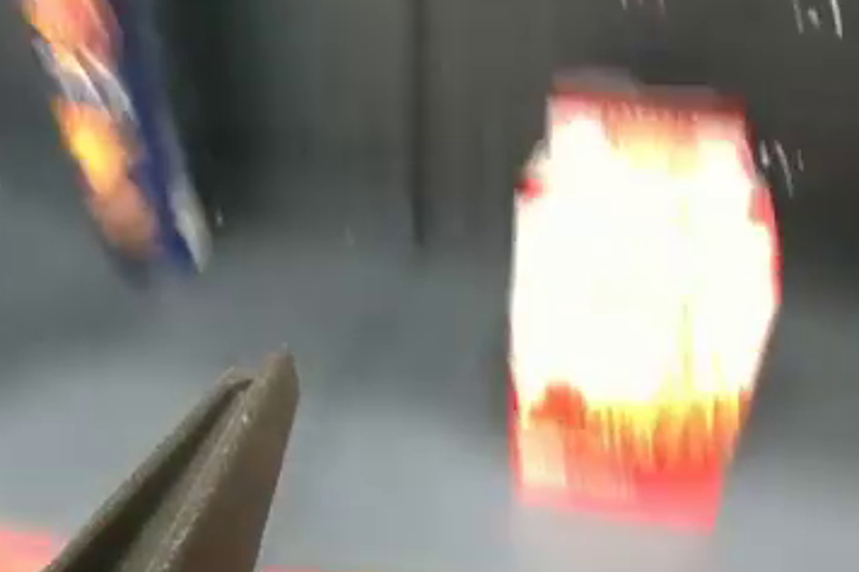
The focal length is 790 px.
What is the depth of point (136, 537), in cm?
8.5
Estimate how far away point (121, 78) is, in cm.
45.1
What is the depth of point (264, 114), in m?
0.54
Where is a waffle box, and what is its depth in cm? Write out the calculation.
Pixel: (88, 3)
Edges: (59, 128), (167, 106)
Size in the image = sqrt((167 - 59)**2 + (128 - 106)**2) = 110 px
True size ~ 6.1 cm
Distance from the camera = focal length * true size / size in the image = 790 * 6.1 / 110 = 43.8 cm
